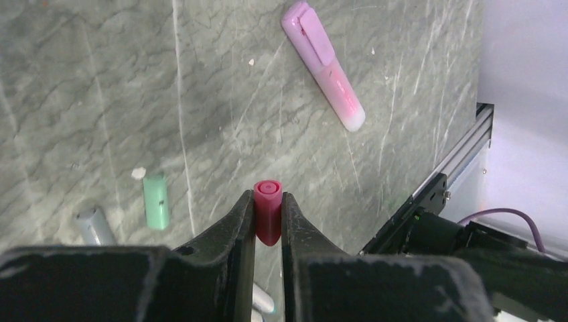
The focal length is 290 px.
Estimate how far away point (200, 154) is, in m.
0.183
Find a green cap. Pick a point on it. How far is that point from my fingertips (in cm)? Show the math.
Where the fingertips would meet: at (271, 196), depth ≈ 14.9 cm
Green cap: at (156, 201), depth ≈ 16.2 cm
Forward = object depth − fingertip depth = 16.2 − 14.9 = 1.3 cm
Right of the fingertips ≈ -6.5 cm
Down from the fingertips ≈ 0.4 cm
Total distance = √(forward² + right² + down²) = √(1.3² + (-6.5)² + 0.4²) = 6.6 cm
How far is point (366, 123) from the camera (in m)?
0.289
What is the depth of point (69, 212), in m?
0.145
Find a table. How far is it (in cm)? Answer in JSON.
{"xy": [67, 100], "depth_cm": 13.4}
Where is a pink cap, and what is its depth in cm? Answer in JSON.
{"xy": [268, 221], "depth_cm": 12.5}
